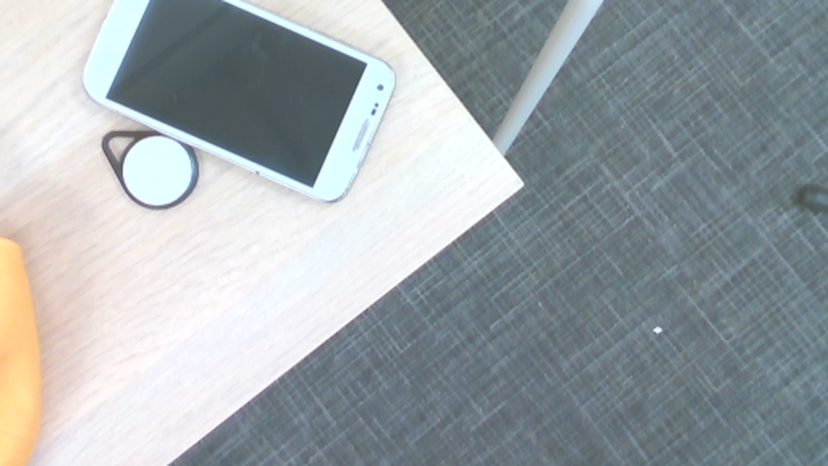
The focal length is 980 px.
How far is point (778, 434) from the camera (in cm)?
111.9
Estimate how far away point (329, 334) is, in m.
0.435
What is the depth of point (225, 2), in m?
0.434
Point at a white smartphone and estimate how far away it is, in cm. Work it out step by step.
Pixel: (241, 83)
Edge pixels: (103, 24), (372, 140)
Span in pixels = sqrt((372 - 103)^2 + (140 - 24)^2) = 293 px
Real span ≈ 12.9 cm
Distance from the camera = focal length * real span / span in pixels = 980 * 12.9 / 293 = 43.1 cm
